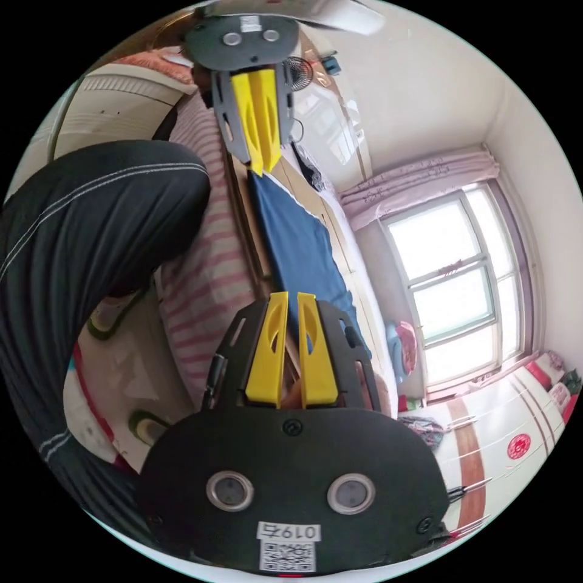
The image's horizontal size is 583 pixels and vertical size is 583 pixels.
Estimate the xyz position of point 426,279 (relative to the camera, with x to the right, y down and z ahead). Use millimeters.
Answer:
(2644, -287, 2680)

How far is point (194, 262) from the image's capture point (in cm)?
36.7

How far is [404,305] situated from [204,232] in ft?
10.87

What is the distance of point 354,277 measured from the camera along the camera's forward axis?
1114 millimetres

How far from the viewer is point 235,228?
33.6 cm

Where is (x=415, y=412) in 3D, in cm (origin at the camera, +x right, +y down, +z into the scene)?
(232.3, 215.9, 218.5)

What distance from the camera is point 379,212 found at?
8.253 ft

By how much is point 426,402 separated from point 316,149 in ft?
15.29

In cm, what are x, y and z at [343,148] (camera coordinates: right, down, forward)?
(67.5, -182.6, 162.1)

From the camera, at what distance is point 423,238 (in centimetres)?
265.7

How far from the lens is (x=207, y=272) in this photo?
0.35 meters

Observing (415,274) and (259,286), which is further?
(415,274)

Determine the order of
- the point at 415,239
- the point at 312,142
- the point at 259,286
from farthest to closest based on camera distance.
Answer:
1. the point at 415,239
2. the point at 312,142
3. the point at 259,286

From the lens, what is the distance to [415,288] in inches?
109.84

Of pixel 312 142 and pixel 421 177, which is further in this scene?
pixel 421 177

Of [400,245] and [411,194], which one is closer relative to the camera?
[411,194]

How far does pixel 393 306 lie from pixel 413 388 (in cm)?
184.1

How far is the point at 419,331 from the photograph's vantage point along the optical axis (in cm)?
265.9

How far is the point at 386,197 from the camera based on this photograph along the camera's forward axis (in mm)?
2404

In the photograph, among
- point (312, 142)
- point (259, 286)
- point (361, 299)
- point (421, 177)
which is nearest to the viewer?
point (259, 286)

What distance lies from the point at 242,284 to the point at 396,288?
3.16 metres

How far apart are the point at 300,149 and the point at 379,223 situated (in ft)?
7.28

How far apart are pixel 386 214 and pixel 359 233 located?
0.72 m
